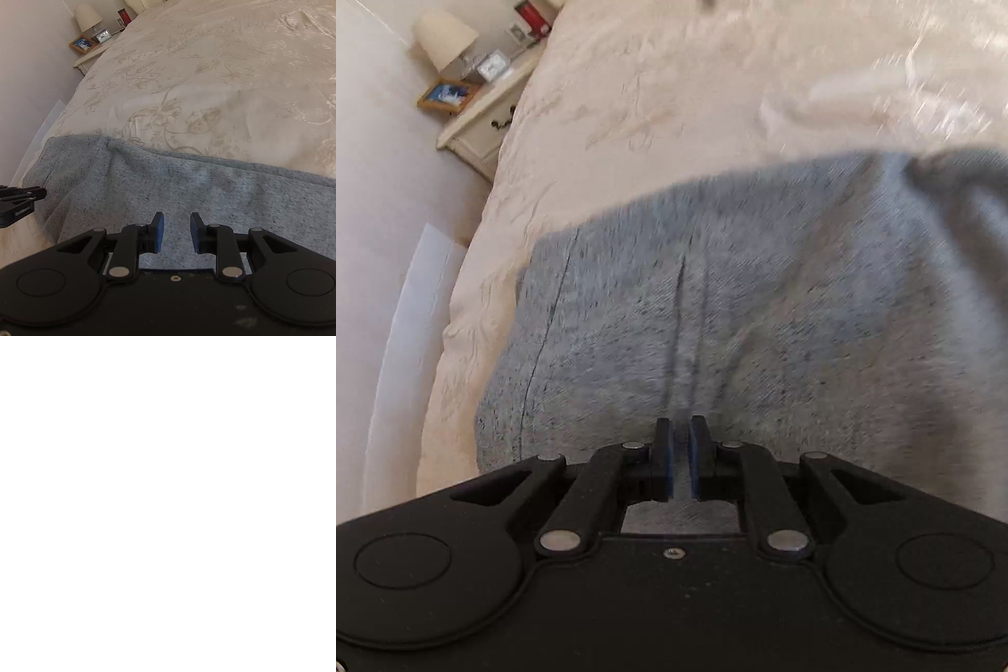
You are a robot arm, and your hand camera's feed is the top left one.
**farther from camera: the cream floral bedspread at column 223, row 85 than the grey speckled pants at column 197, row 196? Return a boolean.**
True

**How far apart are the grey speckled pants at column 197, row 196 and the spot at column 272, row 201 in real space, point to point? Answer in a sentence.**
I get 8.2 cm.

**Compute the norm of the vector from the cream floral bedspread at column 223, row 85 to the spot at column 53, row 66. Answer in a sentence.**
They're about 143.7 cm apart.

**Please estimate how far the spot at column 158, row 138 lies from the spot at column 176, row 160. Answer in a sentence.**
It comes to 5.8 cm.

**I want to know how far the spot at column 53, row 66 is from the camera. Answer in a sentence.**
The depth is 112.8 cm.

**Give me the depth of the spot at column 158, row 138. Tell me briefly.**
Roughly 28.1 cm.

**Which of the spot at column 176, row 160 and the spot at column 303, row 218 is at the front, depth-wise? Answer in a sentence.**
The spot at column 303, row 218 is nearer.

